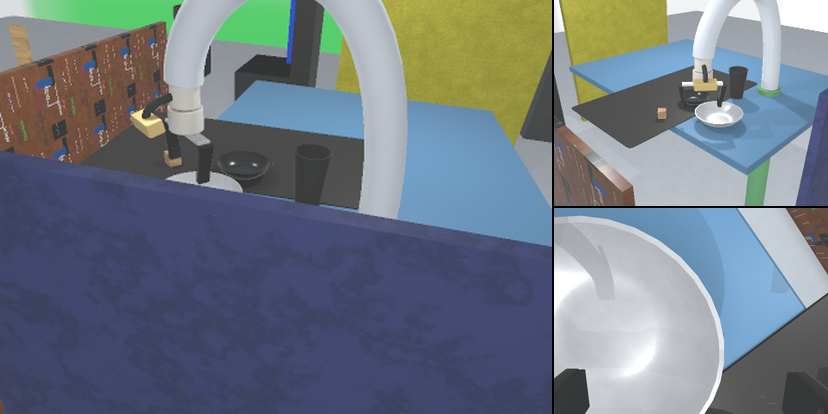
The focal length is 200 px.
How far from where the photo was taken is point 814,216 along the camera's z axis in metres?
0.64

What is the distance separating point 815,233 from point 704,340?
75.6cm

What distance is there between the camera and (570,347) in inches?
5.97

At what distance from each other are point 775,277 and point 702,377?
0.09 m

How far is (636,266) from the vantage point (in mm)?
128

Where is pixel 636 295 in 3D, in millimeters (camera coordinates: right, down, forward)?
(-39, -11, 143)

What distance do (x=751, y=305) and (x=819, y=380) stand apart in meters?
0.09

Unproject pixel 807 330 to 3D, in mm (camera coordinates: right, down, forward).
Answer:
(87, 14, 155)

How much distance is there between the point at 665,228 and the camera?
0.14 meters

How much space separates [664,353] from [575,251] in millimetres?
92

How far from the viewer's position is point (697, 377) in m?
0.14

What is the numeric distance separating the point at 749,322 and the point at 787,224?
0.76 metres

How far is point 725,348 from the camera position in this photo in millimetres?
160

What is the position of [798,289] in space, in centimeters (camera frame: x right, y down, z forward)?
(43.0, -8.7, 82.4)

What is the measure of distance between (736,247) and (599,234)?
88 mm

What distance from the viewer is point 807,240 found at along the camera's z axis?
769 millimetres

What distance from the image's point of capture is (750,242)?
0.457ft

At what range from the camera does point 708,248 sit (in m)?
0.14
